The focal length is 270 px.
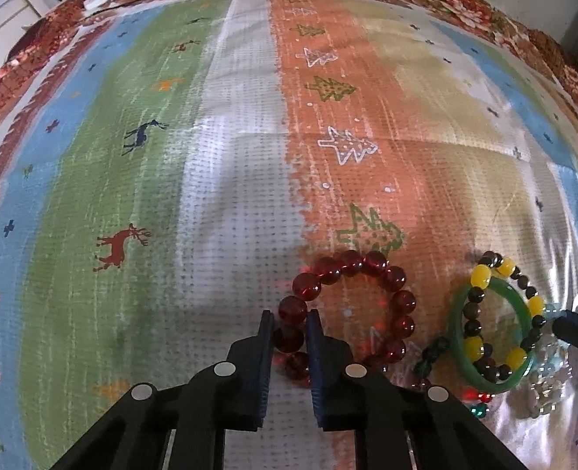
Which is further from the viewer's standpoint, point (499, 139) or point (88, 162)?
point (499, 139)

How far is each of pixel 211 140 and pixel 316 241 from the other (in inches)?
3.78

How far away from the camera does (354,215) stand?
0.15m

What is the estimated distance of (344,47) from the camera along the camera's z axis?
0.791ft

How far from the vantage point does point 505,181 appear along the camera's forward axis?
173 mm

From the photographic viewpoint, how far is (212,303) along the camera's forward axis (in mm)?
120

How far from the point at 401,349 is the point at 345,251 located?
5.8cm

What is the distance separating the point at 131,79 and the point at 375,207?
255 millimetres

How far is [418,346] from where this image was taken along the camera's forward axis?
12.0 cm

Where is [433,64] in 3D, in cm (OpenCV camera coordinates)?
(17.8, -21.6, 25.0)

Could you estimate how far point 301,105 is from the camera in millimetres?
188

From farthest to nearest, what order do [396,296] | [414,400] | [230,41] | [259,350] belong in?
[230,41]
[396,296]
[259,350]
[414,400]

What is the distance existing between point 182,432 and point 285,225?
0.357 feet

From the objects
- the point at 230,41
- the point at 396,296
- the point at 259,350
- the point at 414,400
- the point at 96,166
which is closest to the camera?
the point at 414,400

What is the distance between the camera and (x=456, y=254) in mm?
144

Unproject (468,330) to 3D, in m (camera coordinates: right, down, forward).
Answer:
(0.095, 0.048, 0.113)

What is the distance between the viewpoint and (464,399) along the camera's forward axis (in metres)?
0.11

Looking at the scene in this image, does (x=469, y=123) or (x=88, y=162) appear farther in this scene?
(x=469, y=123)

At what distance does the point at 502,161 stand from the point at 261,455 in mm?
284

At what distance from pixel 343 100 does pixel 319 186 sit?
0.09 m

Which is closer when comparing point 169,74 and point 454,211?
point 454,211

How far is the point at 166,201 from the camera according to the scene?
0.14 metres

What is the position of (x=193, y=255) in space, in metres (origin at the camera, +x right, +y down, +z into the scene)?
(-0.048, 0.010, 0.129)
